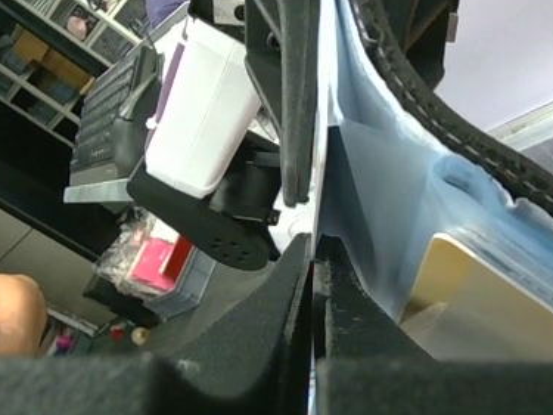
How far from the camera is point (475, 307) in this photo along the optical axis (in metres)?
0.108

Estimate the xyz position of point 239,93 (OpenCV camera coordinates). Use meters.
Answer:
(-0.021, -0.068, 0.381)

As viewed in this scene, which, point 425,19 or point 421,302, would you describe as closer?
point 421,302

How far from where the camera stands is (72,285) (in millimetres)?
4365

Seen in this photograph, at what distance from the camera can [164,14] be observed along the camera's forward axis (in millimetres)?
1402

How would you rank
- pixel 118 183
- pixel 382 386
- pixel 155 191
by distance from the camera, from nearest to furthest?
pixel 382 386 < pixel 155 191 < pixel 118 183

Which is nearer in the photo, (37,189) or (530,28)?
(530,28)

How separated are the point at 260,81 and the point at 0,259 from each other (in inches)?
173.06

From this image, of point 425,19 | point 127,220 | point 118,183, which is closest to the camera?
point 425,19

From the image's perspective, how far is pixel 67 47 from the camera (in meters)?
4.408

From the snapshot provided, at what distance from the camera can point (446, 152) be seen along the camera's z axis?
3.79 inches

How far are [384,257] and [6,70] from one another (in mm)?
4834

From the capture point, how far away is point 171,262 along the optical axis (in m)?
3.728

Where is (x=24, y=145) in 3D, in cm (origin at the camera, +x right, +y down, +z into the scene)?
(-169.2, -42.9, 448.6)

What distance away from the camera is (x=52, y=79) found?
4.649m

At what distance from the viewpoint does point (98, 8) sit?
4.230 metres

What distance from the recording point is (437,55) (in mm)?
189

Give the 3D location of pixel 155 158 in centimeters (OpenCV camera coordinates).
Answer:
(-8.4, -3.5, 45.9)

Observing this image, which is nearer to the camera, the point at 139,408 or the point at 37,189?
the point at 139,408

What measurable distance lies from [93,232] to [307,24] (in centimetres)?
445.1

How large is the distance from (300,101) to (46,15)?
4.576m

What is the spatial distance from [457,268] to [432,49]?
10.2cm

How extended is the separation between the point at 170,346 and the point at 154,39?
3150mm
